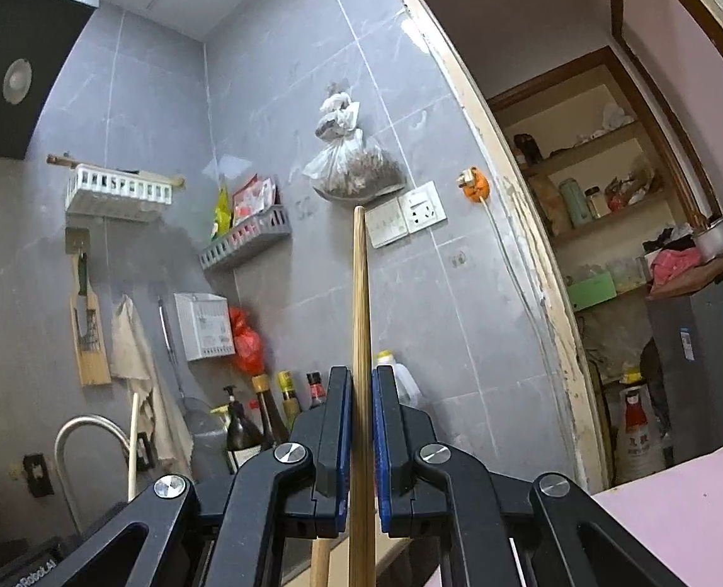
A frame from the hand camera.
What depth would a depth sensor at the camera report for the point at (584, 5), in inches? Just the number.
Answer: 54.6
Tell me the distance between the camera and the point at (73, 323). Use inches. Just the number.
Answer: 25.0
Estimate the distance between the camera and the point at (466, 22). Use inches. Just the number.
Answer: 60.6
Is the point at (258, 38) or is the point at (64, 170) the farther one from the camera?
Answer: point at (258, 38)
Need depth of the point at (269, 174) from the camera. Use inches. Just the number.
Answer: 39.6
